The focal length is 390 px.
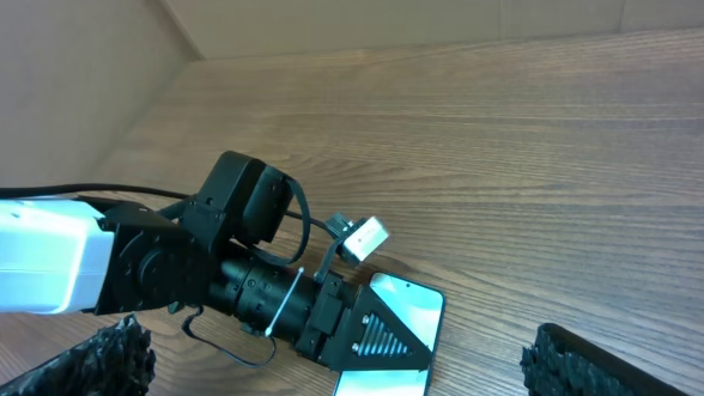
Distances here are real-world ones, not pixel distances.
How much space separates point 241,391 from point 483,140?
39.6 cm

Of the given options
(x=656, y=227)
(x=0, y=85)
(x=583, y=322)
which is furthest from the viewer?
(x=0, y=85)

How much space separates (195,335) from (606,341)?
42.1cm

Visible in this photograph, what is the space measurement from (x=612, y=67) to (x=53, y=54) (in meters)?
0.929

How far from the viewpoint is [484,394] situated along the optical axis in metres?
0.321

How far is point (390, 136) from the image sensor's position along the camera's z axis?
0.540m

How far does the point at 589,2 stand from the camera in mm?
495

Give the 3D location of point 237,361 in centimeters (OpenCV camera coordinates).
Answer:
(-12.5, 17.9, 42.0)

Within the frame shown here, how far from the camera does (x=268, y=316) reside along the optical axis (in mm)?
292

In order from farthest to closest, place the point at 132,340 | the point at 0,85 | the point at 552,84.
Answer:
the point at 0,85 > the point at 552,84 > the point at 132,340

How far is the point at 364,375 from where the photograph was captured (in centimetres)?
36.1

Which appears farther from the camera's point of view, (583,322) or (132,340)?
(583,322)

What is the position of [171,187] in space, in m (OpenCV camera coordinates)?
(-0.308, -0.018, 0.656)

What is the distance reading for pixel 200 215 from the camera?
288 mm

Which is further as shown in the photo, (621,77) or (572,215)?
(621,77)

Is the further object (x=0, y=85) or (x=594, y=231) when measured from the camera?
(x=0, y=85)

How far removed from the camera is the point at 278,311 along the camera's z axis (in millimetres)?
290

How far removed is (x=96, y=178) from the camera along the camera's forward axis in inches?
30.38

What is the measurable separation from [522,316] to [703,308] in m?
0.131

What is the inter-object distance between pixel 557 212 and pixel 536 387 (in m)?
0.341

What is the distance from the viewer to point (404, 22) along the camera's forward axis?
0.627 metres

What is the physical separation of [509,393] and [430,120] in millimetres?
343

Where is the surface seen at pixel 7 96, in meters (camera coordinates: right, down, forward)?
(-0.611, -0.181, 0.674)
